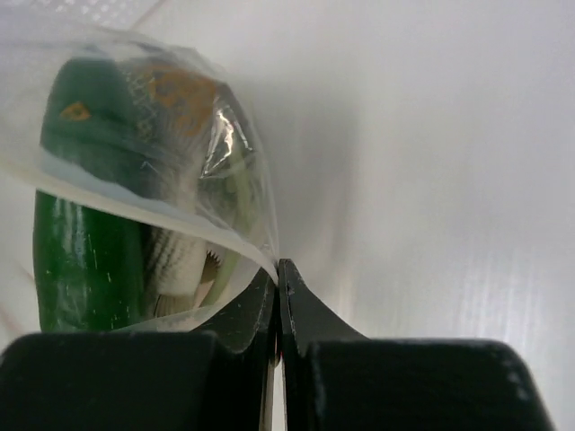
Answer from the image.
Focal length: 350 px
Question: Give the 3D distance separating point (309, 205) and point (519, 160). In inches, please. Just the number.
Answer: 5.7

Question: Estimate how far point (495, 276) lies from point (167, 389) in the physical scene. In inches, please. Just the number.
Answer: 9.6

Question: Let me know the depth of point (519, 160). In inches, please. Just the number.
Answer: 9.0

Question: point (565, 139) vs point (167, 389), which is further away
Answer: point (565, 139)

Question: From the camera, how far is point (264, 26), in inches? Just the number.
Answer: 11.7

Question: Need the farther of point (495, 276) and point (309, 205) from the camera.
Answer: point (309, 205)

